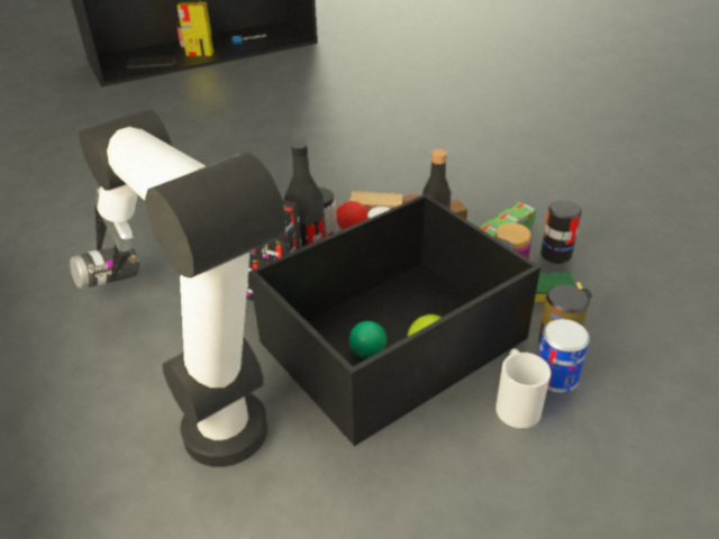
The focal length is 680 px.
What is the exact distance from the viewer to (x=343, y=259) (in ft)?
4.248

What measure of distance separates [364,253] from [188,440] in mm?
482

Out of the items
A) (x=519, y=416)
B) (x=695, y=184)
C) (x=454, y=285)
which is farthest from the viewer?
(x=695, y=184)

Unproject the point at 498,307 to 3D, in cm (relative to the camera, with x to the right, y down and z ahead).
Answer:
(23.3, 6.3, 114.7)

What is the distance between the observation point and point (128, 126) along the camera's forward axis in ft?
3.524

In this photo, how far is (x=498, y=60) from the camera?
232.5 cm

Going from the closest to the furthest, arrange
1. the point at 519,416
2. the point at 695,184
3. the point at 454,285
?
the point at 519,416 < the point at 454,285 < the point at 695,184

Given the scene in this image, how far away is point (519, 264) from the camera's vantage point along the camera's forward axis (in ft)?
3.924

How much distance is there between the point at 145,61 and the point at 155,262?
3.719 ft

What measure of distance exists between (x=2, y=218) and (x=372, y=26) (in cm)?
155.7

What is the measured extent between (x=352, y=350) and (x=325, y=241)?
0.205 metres

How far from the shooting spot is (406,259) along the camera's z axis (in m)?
1.413

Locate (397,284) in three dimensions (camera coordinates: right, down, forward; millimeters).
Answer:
(77, 31, 1399)

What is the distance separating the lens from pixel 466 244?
129.7 centimetres

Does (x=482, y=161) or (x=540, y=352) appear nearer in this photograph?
(x=540, y=352)

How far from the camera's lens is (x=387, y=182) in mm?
1718

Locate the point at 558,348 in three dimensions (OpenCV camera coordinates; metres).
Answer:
(0.321, 0.128, 1.103)

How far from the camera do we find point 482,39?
97.48 inches

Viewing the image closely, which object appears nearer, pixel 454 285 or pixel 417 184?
pixel 454 285

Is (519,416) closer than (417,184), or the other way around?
(519,416)

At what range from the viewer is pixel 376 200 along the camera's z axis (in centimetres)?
157.3

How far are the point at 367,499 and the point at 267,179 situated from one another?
0.538m

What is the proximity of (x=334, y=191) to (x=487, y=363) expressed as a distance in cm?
65.8
